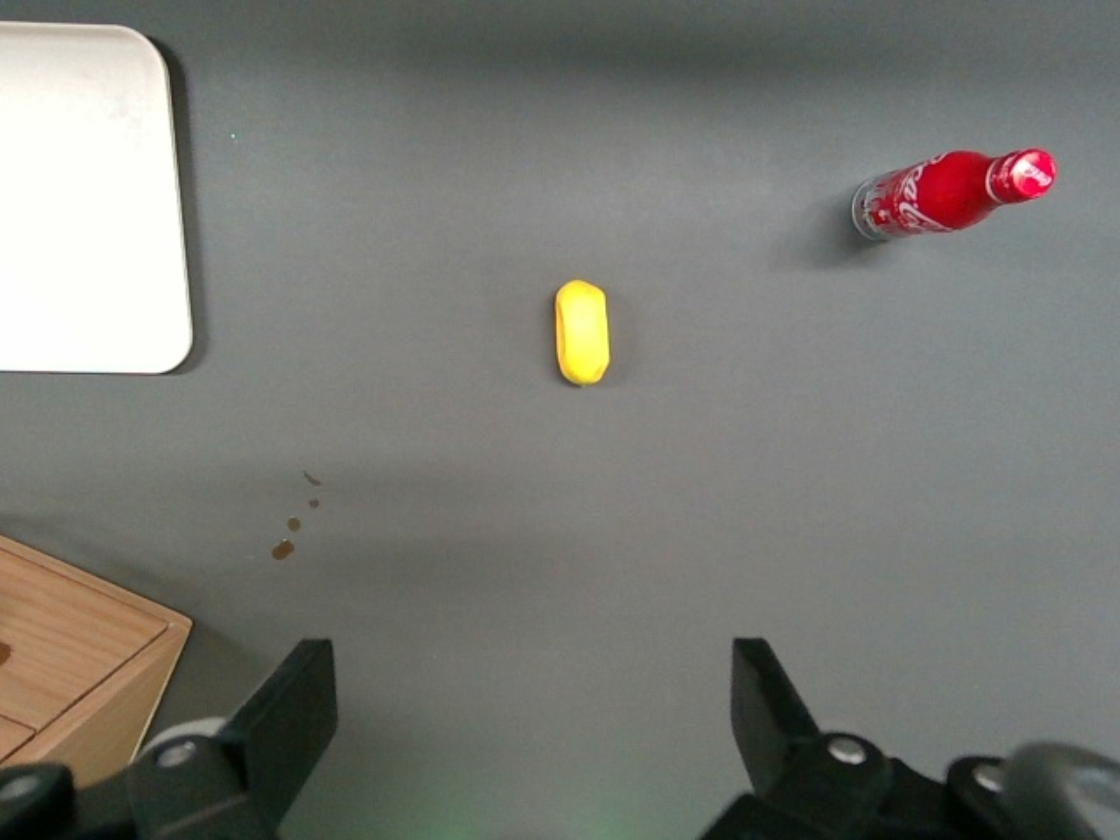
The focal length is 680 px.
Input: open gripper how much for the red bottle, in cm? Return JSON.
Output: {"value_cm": 5.2}
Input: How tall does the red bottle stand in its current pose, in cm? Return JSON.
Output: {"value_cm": 18.0}
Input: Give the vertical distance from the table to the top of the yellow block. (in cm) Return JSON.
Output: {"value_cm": 4.3}
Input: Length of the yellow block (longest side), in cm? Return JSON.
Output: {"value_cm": 8.1}
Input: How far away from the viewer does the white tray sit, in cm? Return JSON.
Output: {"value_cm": 54.9}
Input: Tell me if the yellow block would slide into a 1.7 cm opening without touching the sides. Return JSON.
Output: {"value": false}
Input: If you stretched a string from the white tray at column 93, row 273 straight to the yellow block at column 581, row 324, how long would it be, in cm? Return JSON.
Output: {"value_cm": 40.4}
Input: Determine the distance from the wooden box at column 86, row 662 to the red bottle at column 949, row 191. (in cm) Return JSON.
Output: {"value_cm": 70.3}
